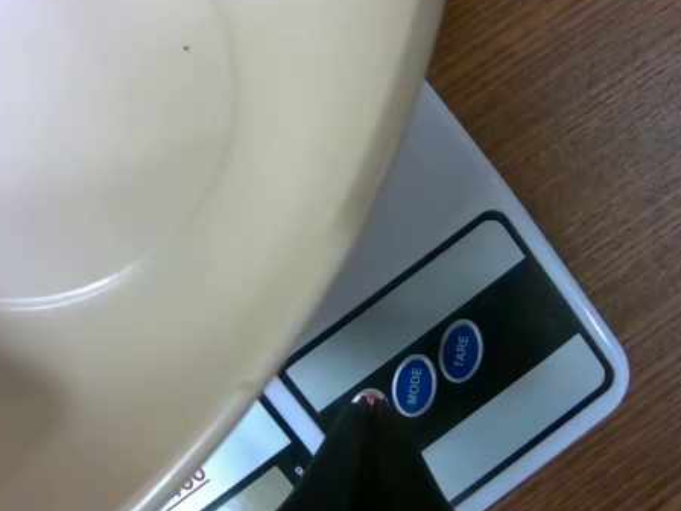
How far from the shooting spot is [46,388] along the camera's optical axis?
0.10 metres

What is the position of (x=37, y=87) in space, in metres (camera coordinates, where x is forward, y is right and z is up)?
(0.112, -0.066, 0.037)

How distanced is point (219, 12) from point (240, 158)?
3.2 cm

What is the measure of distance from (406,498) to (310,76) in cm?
7.9

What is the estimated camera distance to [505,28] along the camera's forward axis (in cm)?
14.5

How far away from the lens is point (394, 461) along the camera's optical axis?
6.9cm

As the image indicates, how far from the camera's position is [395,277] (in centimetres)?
12.0

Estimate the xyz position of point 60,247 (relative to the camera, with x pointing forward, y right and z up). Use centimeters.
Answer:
(11.0, -6.0, 0.2)

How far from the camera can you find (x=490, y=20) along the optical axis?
0.15 metres

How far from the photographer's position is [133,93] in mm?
110

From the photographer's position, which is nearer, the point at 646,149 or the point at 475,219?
the point at 475,219

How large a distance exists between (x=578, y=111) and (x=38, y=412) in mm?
154

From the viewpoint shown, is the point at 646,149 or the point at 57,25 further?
the point at 646,149

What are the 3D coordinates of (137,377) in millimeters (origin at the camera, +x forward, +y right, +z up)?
(96, -38, -23)

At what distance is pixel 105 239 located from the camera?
10.9 cm

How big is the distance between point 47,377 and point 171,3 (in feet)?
0.27

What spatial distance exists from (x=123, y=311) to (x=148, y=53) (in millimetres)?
56

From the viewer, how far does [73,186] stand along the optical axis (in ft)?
0.36

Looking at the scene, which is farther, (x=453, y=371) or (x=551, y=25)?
(x=551, y=25)

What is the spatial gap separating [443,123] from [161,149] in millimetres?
66

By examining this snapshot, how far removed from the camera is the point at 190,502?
12.2 centimetres
